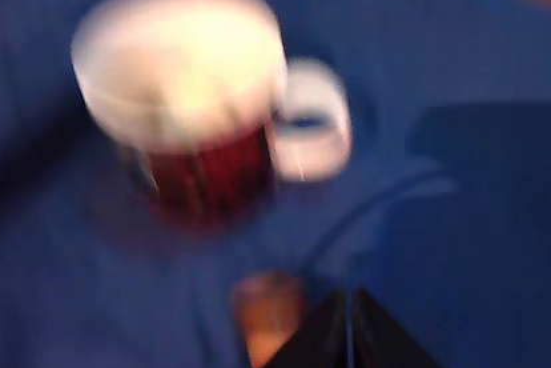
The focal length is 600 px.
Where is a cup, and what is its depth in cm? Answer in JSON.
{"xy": [188, 80], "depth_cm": 27.5}
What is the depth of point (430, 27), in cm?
33.7
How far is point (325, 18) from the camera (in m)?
0.347
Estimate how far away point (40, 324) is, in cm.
24.5
